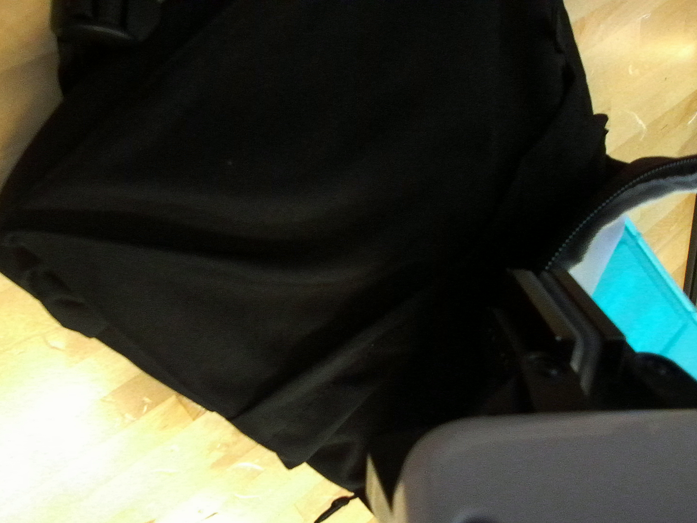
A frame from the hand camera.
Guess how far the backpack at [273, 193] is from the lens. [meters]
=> 0.170 metres
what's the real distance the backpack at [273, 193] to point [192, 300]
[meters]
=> 0.045 metres
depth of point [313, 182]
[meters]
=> 0.173 metres
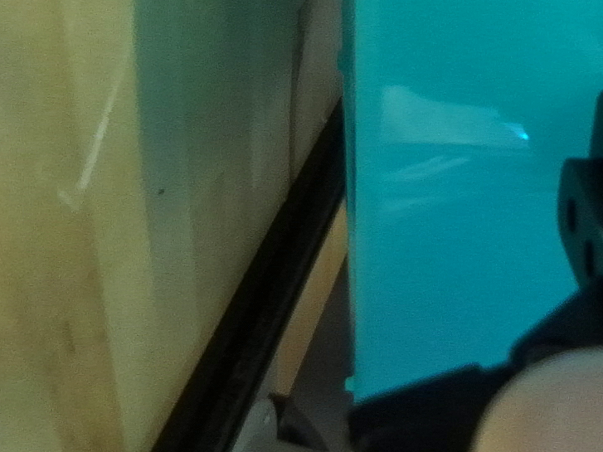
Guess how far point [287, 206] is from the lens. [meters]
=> 0.406 metres
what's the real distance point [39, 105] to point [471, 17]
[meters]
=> 0.094 metres
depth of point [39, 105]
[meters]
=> 0.187 metres
